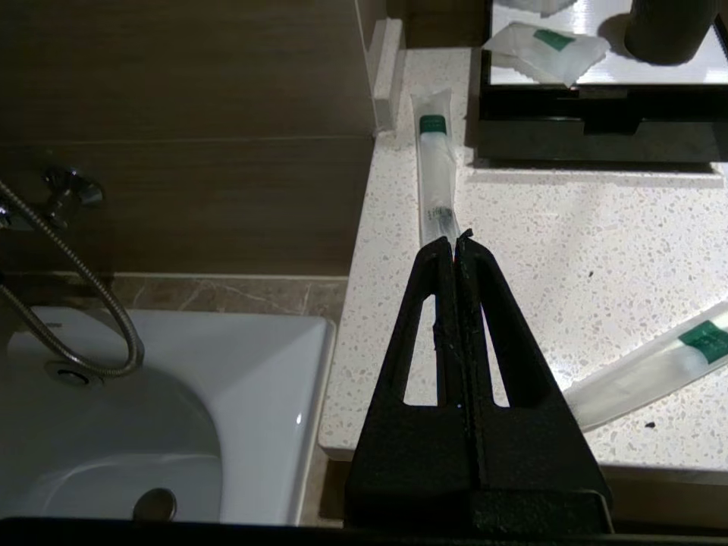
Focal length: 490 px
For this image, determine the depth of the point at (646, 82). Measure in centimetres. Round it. 38
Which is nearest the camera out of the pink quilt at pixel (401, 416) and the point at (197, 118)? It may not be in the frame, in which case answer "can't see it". can't see it
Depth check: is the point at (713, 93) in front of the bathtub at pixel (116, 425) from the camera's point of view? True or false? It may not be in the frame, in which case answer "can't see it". true
